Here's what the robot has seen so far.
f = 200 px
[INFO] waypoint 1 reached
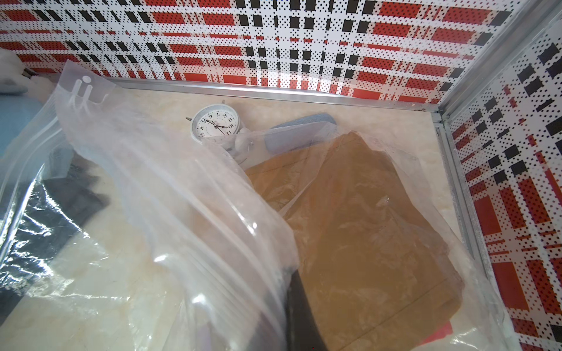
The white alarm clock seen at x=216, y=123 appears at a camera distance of 42.8 centimeters.
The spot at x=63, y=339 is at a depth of 30.2 centimeters.
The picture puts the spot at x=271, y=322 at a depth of 6.6 centimeters.
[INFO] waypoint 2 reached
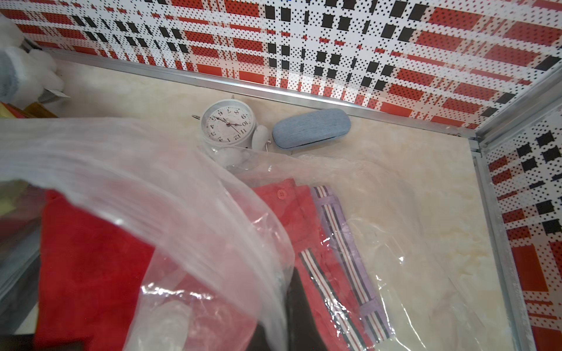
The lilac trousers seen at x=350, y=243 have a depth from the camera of 30.6 centimeters.
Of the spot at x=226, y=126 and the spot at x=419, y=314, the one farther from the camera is the spot at x=226, y=126.
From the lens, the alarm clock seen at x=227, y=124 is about 38.3 centimeters away.
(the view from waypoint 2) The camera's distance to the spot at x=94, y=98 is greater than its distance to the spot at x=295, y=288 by 38.8 centimeters.
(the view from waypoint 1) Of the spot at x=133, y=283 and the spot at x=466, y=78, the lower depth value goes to the spot at x=133, y=283.
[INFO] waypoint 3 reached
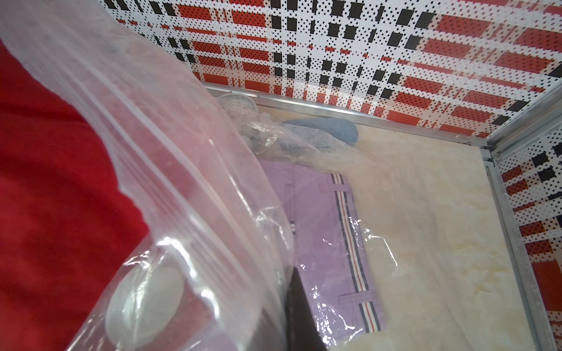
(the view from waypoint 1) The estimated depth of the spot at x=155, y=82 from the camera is 57.1 centimeters.
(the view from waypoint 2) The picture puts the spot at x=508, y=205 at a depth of 38.0 centimeters.
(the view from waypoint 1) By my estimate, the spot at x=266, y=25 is 41.9 centimeters from the camera.
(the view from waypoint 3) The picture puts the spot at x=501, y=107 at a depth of 39.0 centimeters.
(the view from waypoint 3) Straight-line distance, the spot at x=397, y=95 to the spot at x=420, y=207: 22.9 centimeters.
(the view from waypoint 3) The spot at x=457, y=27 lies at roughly 31.4 centimeters from the camera.
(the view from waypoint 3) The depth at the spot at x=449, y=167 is 40.8 centimeters.
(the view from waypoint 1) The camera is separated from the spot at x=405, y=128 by 47.6 centimeters.
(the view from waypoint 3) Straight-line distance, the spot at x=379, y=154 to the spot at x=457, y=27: 22.3 centimeters.
